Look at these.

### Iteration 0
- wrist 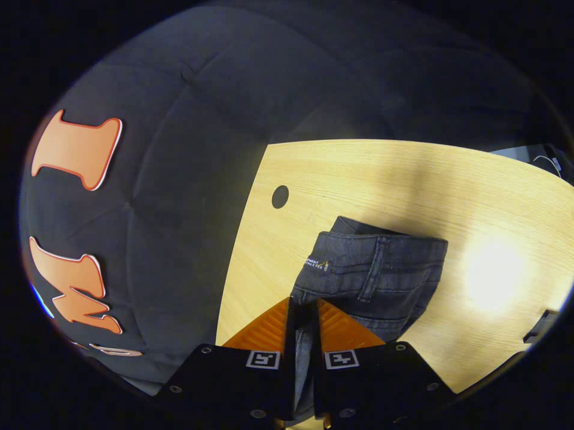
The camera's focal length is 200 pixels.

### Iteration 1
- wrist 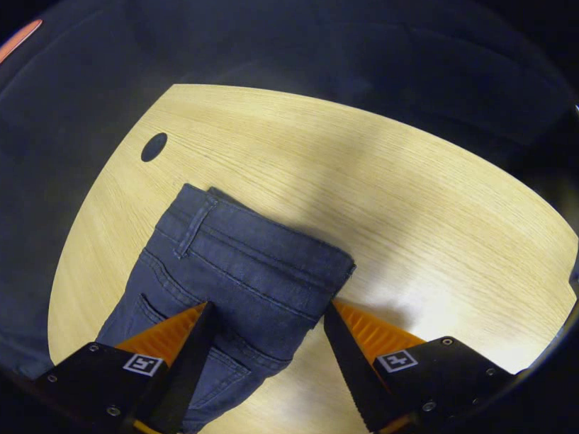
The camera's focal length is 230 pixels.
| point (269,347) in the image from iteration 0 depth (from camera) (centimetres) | 7.2 |
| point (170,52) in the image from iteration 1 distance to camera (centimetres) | 27.1 |

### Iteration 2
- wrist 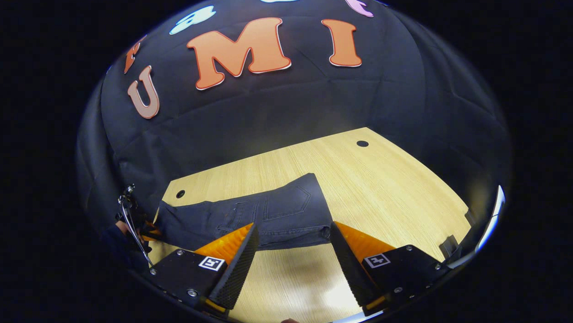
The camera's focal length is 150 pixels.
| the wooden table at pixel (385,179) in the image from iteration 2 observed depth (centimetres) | 38.9 |
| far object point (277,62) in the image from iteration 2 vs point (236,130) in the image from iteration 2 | point (236,130) in the image from iteration 2 |
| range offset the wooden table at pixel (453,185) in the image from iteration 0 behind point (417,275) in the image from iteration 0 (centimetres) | 3.2 |
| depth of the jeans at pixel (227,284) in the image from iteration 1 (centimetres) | 16.0 |
